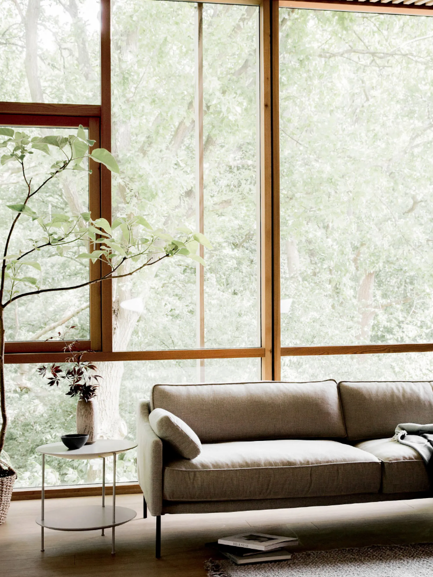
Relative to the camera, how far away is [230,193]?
14.1 ft

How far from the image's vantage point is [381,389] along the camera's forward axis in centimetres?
381

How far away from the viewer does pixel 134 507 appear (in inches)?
148

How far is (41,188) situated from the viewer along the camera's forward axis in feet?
13.3

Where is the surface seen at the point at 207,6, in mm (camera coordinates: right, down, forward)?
(-57, -1846, 4261)

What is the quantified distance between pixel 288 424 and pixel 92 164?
2.00m

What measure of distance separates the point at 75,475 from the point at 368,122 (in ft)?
9.87

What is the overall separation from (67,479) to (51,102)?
234 cm

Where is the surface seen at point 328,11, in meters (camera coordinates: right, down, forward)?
(0.76, -1.88, 4.41)

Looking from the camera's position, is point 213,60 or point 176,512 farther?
point 213,60

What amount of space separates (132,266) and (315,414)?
58.5 inches

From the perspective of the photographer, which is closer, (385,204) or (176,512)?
(176,512)

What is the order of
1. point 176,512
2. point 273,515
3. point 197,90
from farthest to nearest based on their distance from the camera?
1. point 197,90
2. point 273,515
3. point 176,512

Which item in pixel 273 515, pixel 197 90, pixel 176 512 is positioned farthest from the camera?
pixel 197 90

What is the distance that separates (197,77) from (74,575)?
2996 millimetres

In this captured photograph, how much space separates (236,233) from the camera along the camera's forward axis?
4.32 meters

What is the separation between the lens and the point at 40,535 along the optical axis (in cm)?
336

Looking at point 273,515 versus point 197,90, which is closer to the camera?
point 273,515

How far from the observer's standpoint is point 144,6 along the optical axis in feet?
13.7

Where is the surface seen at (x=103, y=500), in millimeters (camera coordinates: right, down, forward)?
(-598, 1125, 3484)

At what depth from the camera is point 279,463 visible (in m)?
3.08

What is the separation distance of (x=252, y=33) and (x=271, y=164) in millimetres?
883

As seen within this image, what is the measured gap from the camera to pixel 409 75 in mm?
4469
